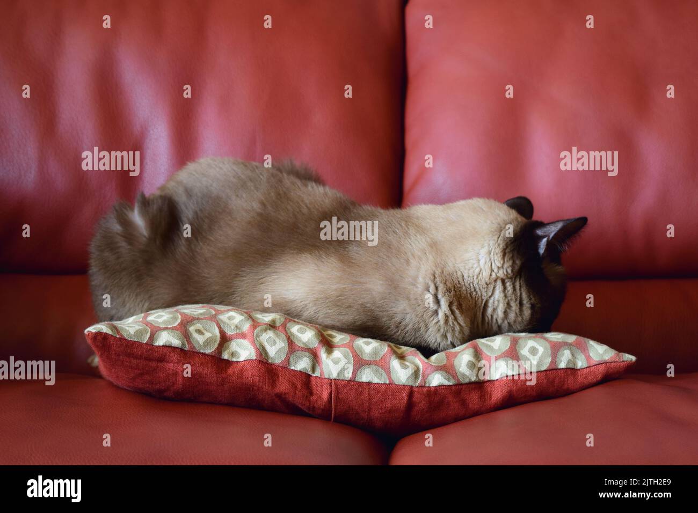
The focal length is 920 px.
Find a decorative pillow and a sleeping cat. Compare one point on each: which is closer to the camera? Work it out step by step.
Decorative pillow: at (341, 368), depth ~ 71.3 cm
Sleeping cat: at (320, 273), depth ~ 78.5 cm
Depths: 71.3 < 78.5
Closer to the camera: decorative pillow
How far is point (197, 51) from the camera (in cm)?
100.7
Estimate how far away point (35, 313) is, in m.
0.94
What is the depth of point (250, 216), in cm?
82.1
